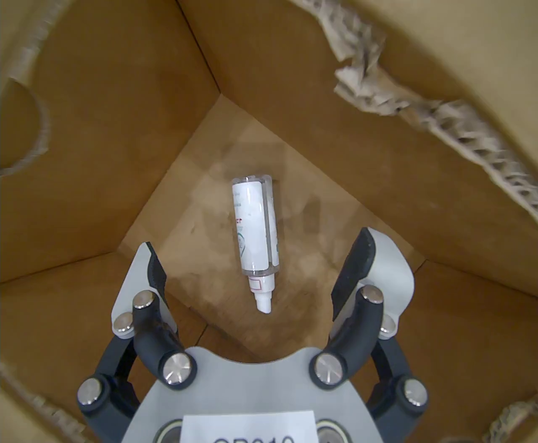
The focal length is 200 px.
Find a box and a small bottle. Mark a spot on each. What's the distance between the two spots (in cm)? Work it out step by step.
Box: at (105, 167), depth ≈ 15.3 cm
Small bottle: at (254, 235), depth ≈ 19.2 cm
Difference across the image ≈ 12.7 cm
Depth difference = 19.2 − 15.3 = 3.9 cm
Distance = √(difference across the image² + depth difference²) = √(12.7² + 3.9²) = 13.3 cm
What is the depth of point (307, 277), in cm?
22.6
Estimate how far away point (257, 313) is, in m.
0.23
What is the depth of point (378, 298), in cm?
7.5
